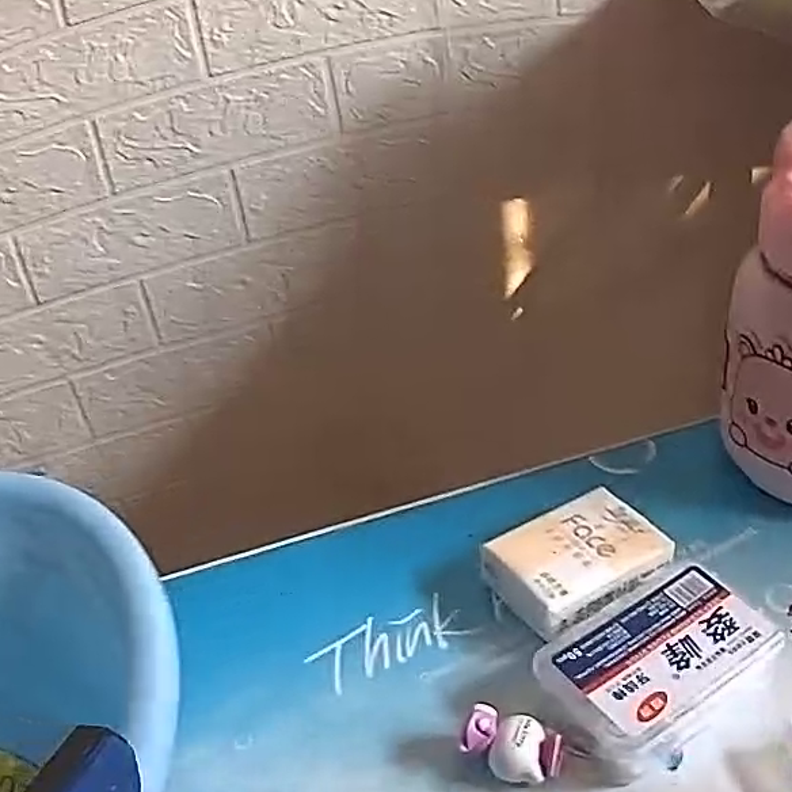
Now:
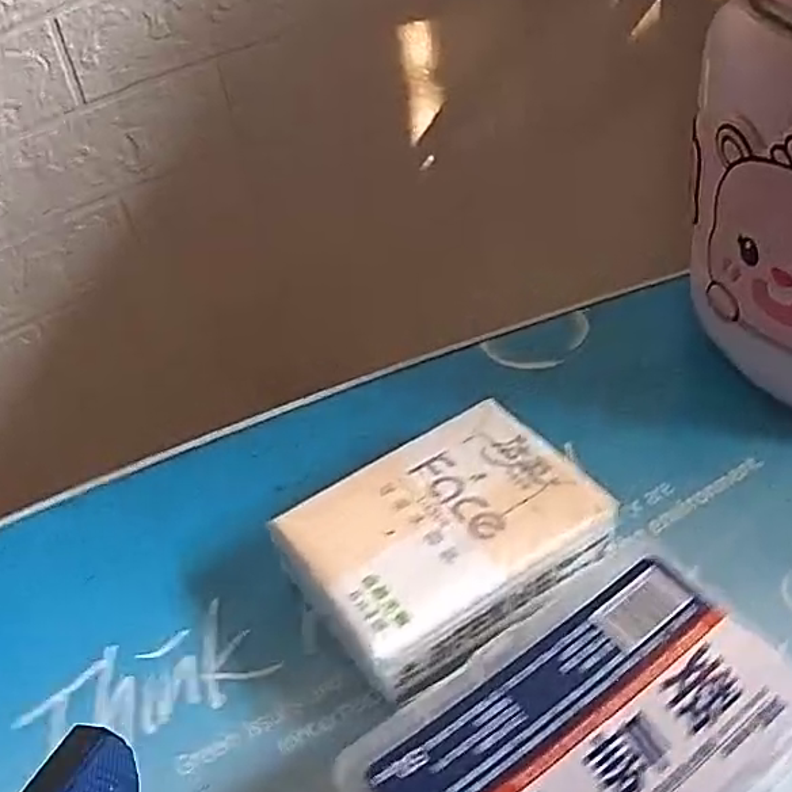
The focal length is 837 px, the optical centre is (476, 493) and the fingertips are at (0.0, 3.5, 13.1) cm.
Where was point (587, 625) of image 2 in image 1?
[661, 595]
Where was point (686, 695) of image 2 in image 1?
[711, 627]
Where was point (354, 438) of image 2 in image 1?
[518, 506]
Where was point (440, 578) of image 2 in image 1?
[582, 574]
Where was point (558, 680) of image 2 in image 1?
[647, 619]
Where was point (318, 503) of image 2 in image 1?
[510, 536]
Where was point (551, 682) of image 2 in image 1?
[643, 620]
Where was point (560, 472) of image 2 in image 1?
[643, 526]
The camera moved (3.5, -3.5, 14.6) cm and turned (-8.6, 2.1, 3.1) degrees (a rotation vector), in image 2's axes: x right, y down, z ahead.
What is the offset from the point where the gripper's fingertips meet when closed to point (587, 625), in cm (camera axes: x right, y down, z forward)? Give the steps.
Match in image 1: (661, 595)
Lens distortion: small
With the camera's turn undone = (661, 595) rotated by (8.6, -2.1, -3.1) degrees = (630, 459)
Parallax in y = 459 - 625 = -166 px
Pixels from centre = 459 - 493 = -34 px
Depth = (focal length * move down - pixels from centre * move ahead) / parallax = (837 * (-3.5) - (-34) * 14.6) / (-166) = (-2929.5 - (-496.4)) / (-166) = -2433.1 / (-166) = 14.7 cm
Right of the camera = (x - centre x) * depth / focal length = (587 - 476) * 14.7 / 837 = 1.9 cm
Down from the camera = (y - centre y) * depth / focal length = (625 - 493) * 14.7 / 837 = 2.3 cm
Offset = (right, down, depth) - fingertips = (1.9, 2.3, 14.7) - (0.0, 3.5, 13.1) = (1.9, -1.2, 1.6) cm
Would closing now pinch that exact spot? no
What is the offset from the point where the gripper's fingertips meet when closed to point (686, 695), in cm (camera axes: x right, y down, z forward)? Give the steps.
Match in image 1: (711, 627)
Lens distortion: small
With the camera's turn undone = (711, 627) rotated by (8.6, -2.1, -3.1) degrees = (679, 488)
Parallax in y = 488 - 695 = -207 px
Pixels from centre = 488 - 493 = -5 px
Depth = (focal length * move down - pixels from centre * move ahead) / parallax = (837 * (-3.5) - (-5) * 14.6) / (-207) = (-2929.5 - (-73)) / (-207) = -2856.5 / (-207) = 13.8 cm
Right of the camera: about 3.6 cm
Down from the camera: about 3.5 cm
Offset = (right, down, depth) - fingertips = (3.6, 3.5, 13.8) - (0.0, 3.5, 13.1) = (3.6, 0.0, 0.7) cm
Would closing now pinch that exact spot? maybe
